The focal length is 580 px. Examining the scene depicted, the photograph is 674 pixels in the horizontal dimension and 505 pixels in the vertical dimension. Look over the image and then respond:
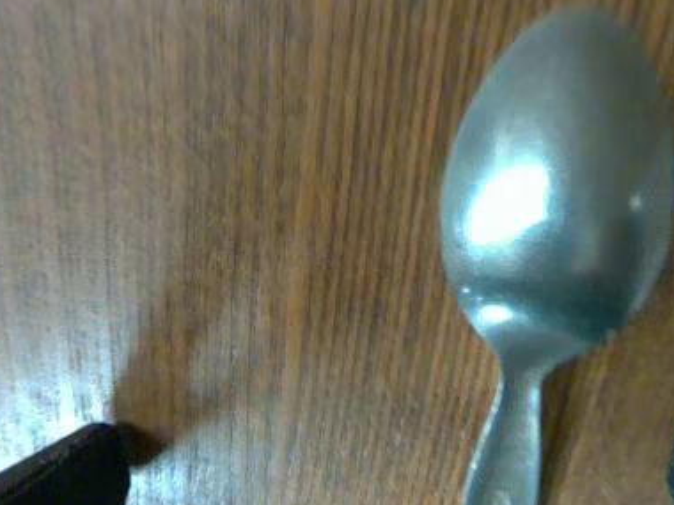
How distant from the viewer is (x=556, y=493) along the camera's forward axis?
9.8 centimetres

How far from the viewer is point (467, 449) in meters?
0.097

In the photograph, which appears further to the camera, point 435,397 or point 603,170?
point 435,397

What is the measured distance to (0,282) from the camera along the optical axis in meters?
0.095

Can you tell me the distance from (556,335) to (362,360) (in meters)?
0.031

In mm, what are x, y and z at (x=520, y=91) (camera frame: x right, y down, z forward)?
(25, -22, 74)

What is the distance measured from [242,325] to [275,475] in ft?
0.097

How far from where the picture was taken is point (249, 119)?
82 mm

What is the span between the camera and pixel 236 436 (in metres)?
0.100

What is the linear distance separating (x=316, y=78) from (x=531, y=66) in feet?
0.094

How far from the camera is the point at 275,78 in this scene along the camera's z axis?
7.9 cm

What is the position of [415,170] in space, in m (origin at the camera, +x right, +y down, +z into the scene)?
(0.011, -0.012, 0.081)

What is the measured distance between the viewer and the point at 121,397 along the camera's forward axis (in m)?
0.100

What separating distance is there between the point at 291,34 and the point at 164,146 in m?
0.024

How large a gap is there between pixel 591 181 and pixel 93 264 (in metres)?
0.074

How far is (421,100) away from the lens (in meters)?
0.078

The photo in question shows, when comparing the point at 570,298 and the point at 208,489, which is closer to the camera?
the point at 570,298

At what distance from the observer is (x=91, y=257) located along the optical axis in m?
0.092

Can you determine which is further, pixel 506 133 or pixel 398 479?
pixel 398 479

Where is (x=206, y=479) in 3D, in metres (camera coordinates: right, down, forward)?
(-0.022, 0.040, 0.104)

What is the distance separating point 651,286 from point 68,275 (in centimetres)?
8.9
